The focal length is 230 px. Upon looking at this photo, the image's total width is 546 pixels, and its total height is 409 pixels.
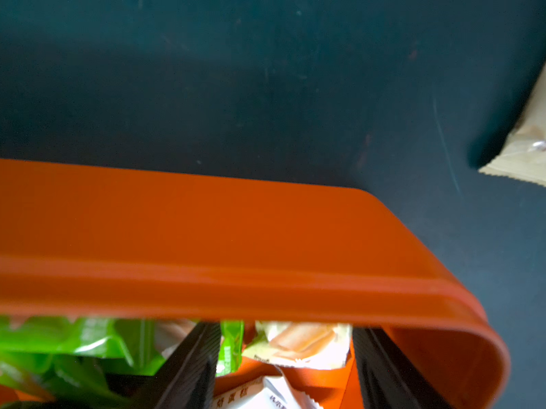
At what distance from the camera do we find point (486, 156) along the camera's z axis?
0.317ft

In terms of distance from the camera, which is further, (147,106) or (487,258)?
(487,258)

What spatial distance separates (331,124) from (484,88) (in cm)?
6.0

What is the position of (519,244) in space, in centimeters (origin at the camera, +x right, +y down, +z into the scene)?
(12.5, 1.9, 11.5)

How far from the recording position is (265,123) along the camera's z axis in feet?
0.288

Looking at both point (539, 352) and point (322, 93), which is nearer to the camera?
point (322, 93)

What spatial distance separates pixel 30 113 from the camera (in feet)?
0.272

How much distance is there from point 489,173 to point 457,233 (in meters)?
0.029

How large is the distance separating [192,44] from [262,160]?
0.044 meters

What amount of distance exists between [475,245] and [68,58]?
18.6cm

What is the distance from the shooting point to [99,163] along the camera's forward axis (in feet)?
0.297

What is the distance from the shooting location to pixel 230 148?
91 millimetres

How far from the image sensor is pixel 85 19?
0.242ft

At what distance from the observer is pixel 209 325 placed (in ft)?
0.271

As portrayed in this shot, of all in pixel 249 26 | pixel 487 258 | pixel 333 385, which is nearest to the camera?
pixel 249 26

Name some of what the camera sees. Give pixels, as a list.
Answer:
- pale yellow packet (301,345)

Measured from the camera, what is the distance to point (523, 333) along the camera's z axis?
140 millimetres

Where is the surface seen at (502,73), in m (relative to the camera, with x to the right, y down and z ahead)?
(0.087, -0.046, 0.085)
